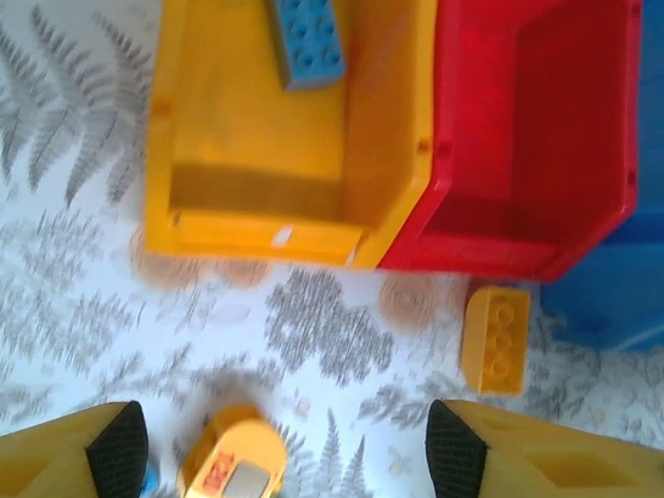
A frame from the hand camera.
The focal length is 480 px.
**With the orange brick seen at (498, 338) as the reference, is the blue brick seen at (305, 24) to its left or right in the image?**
left

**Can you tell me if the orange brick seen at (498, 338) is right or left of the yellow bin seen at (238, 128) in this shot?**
right

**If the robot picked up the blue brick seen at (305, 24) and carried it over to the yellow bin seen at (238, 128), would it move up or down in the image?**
down

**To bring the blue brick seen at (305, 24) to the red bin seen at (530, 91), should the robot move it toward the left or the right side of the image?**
right

